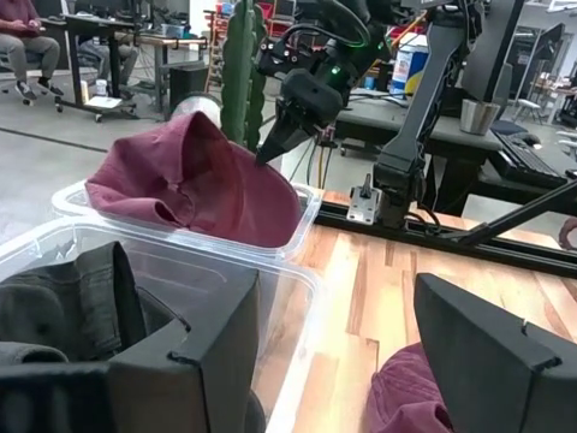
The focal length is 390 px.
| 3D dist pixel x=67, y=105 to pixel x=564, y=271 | 4.82 metres. |
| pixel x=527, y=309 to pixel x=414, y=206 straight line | 0.35 metres. |
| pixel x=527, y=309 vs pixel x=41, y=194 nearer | Pixel x=527, y=309. |
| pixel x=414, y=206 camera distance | 0.86 metres. |
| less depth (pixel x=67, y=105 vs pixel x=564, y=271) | Pixel x=564, y=271. |
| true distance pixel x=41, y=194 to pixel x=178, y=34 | 2.37 metres. |
